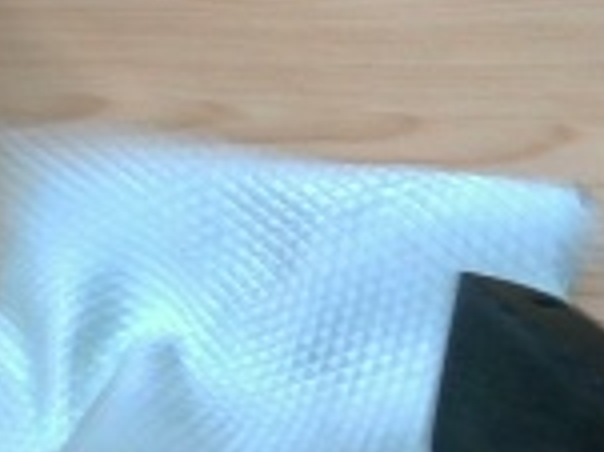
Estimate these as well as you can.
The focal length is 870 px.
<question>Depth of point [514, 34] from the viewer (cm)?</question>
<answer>24.0 cm</answer>
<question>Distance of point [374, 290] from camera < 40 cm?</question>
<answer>Yep</answer>
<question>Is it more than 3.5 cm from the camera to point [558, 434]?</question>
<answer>Yep</answer>
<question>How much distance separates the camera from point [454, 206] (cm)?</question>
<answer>17.7 cm</answer>
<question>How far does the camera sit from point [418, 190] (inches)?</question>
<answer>7.1 in</answer>
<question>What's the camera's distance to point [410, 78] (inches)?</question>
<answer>9.2 in</answer>
